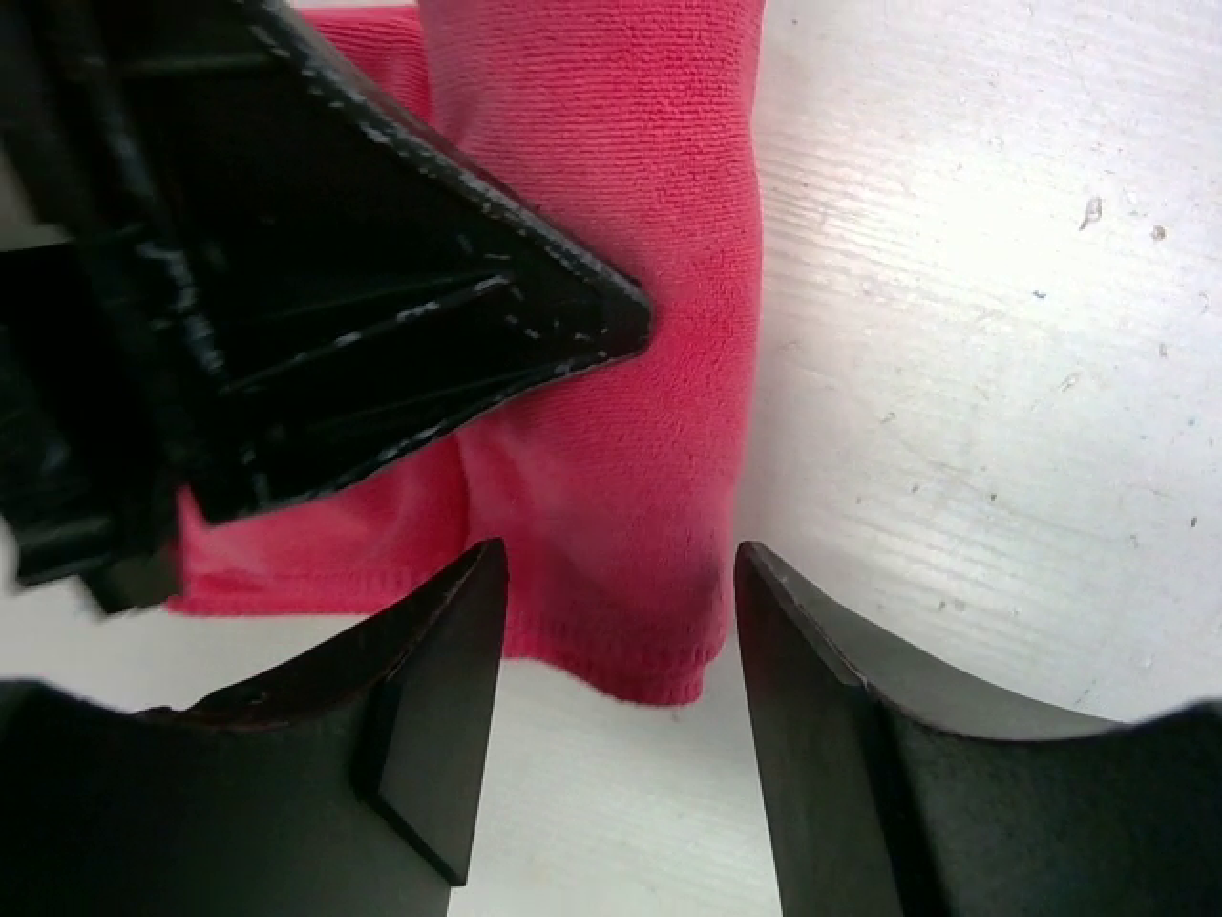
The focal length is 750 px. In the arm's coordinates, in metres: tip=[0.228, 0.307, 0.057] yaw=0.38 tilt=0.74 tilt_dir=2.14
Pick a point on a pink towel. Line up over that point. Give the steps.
Pink towel: at (608, 109)
Going straight down, the gripper lands at: (627, 549)
Gap right in the image ~ 0.000 m
Gap up in the image ~ 0.083 m
Image right, in the arm's axes = (cos(yaw), sin(yaw)) = (cos(0.38), sin(0.38)) = (0.929, 0.371)
Image up, in the arm's axes = (-sin(yaw), cos(yaw)) = (-0.371, 0.929)
Move = gap right * image right + gap up * image up = 0.000 * (0.929, 0.371) + 0.083 * (-0.371, 0.929) = (-0.031, 0.077) m
New position = tip + move = (0.228, 0.307) + (-0.031, 0.077) = (0.197, 0.384) m
Length of the move = sqrt((-0.031)**2 + 0.077**2) = 0.083 m
Already lined up (within 0.02 m)? 0.083 >= 0.02, so no
